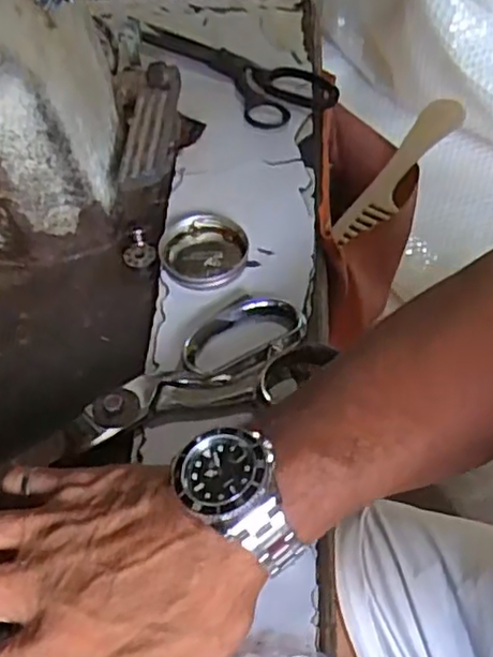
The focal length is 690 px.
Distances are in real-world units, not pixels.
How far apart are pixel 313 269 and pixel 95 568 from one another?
0.240 metres

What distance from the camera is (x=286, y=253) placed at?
0.443 m

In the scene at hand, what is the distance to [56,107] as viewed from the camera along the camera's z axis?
1.242 ft

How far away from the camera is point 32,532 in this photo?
0.918ft

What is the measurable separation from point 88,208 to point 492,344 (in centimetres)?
25.8

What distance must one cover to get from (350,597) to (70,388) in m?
0.273

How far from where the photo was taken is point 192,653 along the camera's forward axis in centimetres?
25.6

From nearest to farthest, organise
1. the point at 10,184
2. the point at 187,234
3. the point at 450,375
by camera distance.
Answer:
the point at 450,375 < the point at 10,184 < the point at 187,234

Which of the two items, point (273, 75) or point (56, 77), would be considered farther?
point (273, 75)

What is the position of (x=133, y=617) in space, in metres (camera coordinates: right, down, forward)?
(-0.043, 0.111, 0.254)

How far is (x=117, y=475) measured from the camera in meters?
0.297

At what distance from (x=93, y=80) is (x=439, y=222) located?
674mm

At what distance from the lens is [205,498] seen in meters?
0.266

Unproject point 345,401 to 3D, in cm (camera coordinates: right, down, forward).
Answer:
(4.2, 3.2, 29.2)

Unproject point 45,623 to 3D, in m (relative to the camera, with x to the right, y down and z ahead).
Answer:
(-0.078, 0.114, 0.255)

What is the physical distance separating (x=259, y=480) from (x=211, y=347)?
139 millimetres

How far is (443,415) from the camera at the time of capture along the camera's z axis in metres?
0.293

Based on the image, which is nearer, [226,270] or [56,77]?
[56,77]

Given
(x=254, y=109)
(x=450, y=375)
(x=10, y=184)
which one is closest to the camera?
(x=450, y=375)

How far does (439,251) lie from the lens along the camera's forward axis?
3.269ft

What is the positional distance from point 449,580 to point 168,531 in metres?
0.301

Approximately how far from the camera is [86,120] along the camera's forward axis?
16.44 inches

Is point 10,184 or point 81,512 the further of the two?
point 10,184
